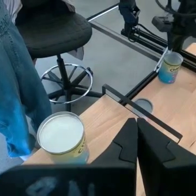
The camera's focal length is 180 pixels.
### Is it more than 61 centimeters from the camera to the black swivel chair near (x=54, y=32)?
Yes.

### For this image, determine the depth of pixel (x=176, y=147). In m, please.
Its depth is about 0.065 meters.

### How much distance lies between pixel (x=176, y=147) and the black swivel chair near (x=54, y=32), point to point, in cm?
It's about 110.9 centimeters.

